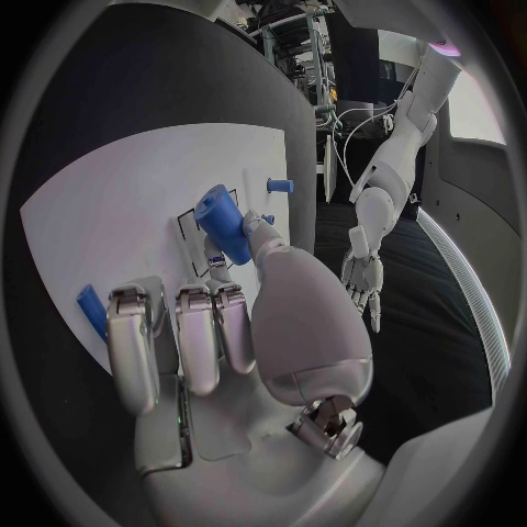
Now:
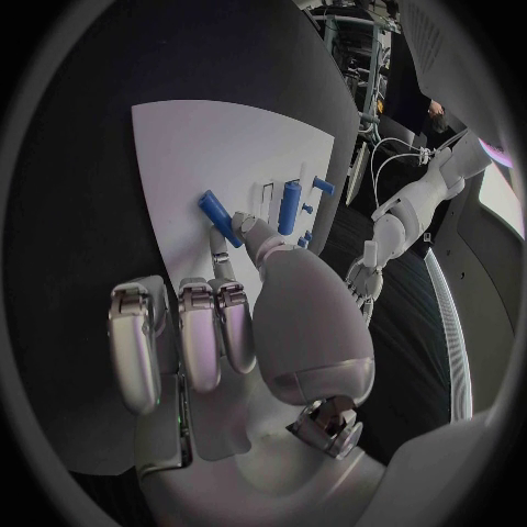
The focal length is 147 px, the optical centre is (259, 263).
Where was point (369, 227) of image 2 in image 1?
[354, 213]
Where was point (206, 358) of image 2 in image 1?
moved
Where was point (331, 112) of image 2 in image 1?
[271, 106]
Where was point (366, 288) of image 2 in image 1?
[365, 281]
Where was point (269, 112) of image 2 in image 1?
[173, 126]
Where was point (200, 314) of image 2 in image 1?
moved
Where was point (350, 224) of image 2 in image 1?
[336, 219]
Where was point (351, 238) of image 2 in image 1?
[341, 232]
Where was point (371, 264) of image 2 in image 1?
[363, 252]
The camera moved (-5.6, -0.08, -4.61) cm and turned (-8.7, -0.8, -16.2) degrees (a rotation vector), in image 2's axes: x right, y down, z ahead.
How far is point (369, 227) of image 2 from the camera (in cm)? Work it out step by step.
Same point in image 1: (354, 213)
Lens distortion: too large to triangulate
Depth by eye: about 194.8 cm
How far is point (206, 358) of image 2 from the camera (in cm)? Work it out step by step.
Same point in image 1: it moved, so can't triangulate
Depth by eye: about 6.3 cm
